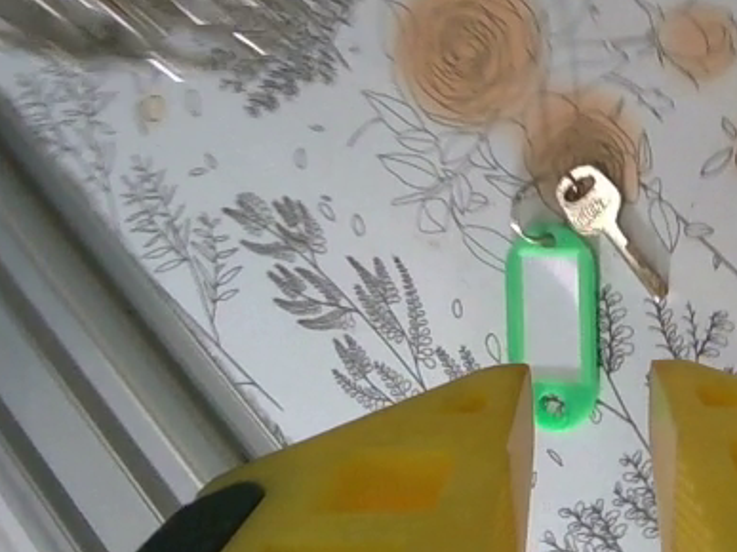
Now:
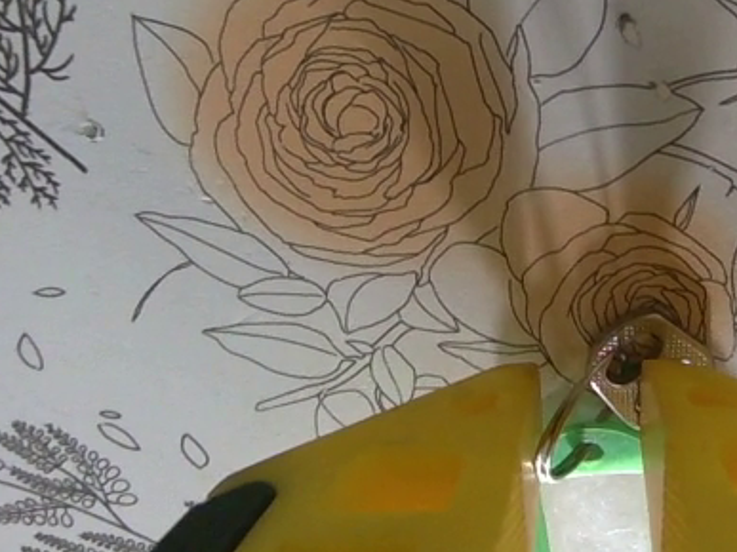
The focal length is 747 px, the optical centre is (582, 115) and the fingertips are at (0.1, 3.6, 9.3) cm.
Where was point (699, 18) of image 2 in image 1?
[628, 10]
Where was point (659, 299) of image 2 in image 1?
[599, 160]
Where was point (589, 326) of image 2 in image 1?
[561, 172]
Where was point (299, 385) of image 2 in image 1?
[415, 192]
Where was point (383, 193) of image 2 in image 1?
[472, 89]
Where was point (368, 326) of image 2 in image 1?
[453, 161]
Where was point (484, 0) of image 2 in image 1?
out of view
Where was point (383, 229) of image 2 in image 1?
[469, 108]
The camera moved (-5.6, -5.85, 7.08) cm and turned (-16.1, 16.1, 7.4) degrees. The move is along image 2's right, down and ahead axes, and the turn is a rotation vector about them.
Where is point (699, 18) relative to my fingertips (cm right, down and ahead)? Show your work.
Same point in image 1: (628, 10)
Lens distortion: small
Corrected for the turn = (628, 10) rotated by (16.1, -16.1, -7.4) degrees = (379, -217)
Disparity in x = 379 - 699 = -320 px
Pixels from centre = 379 - 582 = -203 px
Depth = (focal length · move right - pixels from centre · move ahead) / disparity = (747 · (-5.6) - (-203) · 7.08) / (-320) = (-4183.2 - (-1437.24)) / (-320) = -2745.96 / (-320) = 8.6 cm
Right of the camera = (x - centre x) · depth / focal length = (699 - 582) · 8.6 / 747 = 1.3 cm
Down from the camera = (y - centre y) · depth / focal length = (18 - 115) · 8.6 / 747 = -1.1 cm
Offset = (right, down, depth) - fingertips = (1.3, -1.1, 8.6) - (0.1, 3.6, 9.3) = (1.2, -4.7, -0.7) cm
Between the fingers? no
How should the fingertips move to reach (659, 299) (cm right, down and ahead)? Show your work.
Same point in image 1: (599, 160)
Lens distortion: small
Corrected for the turn = (599, 160) rotated by (16.1, -16.1, -7.4) degrees = (374, -44)
Disparity in y = -44 - 299 = -343 px
Pixels from centre = -44 - 115 = -159 px
Depth = (focal length · move down - pixels from centre · move ahead) / disparity = (747 · (-5.85) - (-159) · 7.08) / (-343) = (-4369.95 - (-1125.72)) / (-343) = -3244.23 / (-343) = 9.5 cm
Right of the camera = (x - centre x) · depth / focal length = (659 - 582) · 9.5 / 747 = 1.0 cm
Down from the camera = (y - centre y) · depth / focal length = (299 - 115) · 9.5 / 747 = 2.3 cm
Offset = (right, down, depth) - fingertips = (1.0, 2.3, 9.5) - (0.1, 3.6, 9.3) = (0.9, -1.3, 0.2) cm
Between the fingers? maybe
